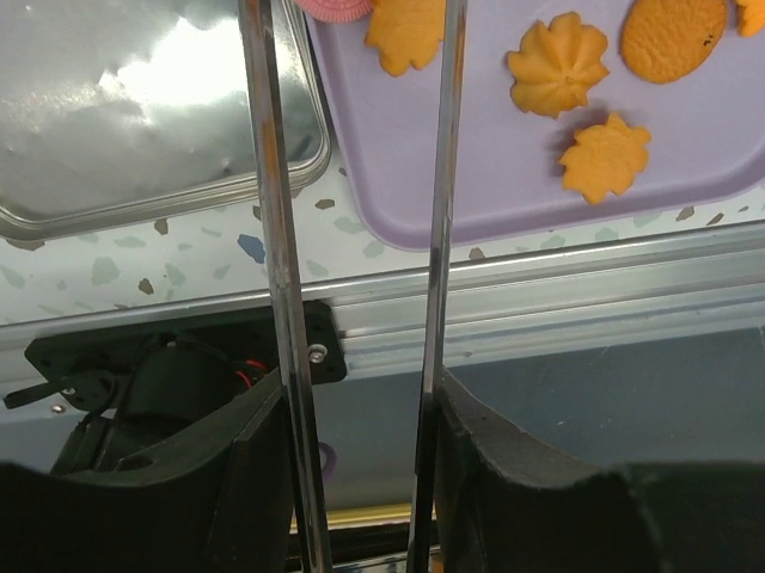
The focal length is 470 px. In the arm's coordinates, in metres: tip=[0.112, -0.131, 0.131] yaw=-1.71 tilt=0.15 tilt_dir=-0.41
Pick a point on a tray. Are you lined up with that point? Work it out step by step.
Tray: at (705, 119)
Spot straight below the gripper: (362, 198)
Offset right in the picture ≈ 0.168 m
Offset up in the picture ≈ 0.036 m
Picture right, in the arm's axes = (cos(yaw), sin(yaw)) = (cos(-1.71), sin(-1.71)) = (-0.139, -0.990)
Picture up, in the arm's axes = (-sin(yaw), cos(yaw)) = (0.990, -0.139)
Move = offset right · picture right + offset up · picture up = 0.168 · (-0.139, -0.990) + 0.036 · (0.990, -0.139) = (0.012, -0.171) m
Target = tip + move = (0.112, -0.131) + (0.012, -0.171) = (0.124, -0.302) m
Length of the move = √(0.012² + (-0.171)²) = 0.171 m
Lined up (within 0.02 m)? 0.171 ≥ 0.02, so no
